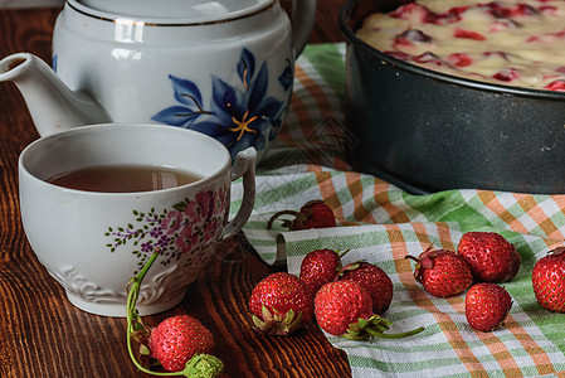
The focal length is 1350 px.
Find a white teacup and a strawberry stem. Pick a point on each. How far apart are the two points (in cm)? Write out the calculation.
White teacup: pixel (130, 219), depth ≈ 57.0 cm
Strawberry stem: pixel (393, 335), depth ≈ 58.5 cm
Difference across the image ≈ 12.3 cm
Depth difference = 58.5 − 57.0 = 1.5 cm
Distance = √(difference across the image² + depth difference²) = √(12.3² + 1.5²) = 12.4 cm
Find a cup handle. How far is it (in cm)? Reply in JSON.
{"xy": [248, 190], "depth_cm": 64.1}
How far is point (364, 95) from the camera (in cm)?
74.5
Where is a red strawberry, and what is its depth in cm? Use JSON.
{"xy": [350, 311], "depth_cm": 58.2}
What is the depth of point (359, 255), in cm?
65.6
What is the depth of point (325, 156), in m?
0.797
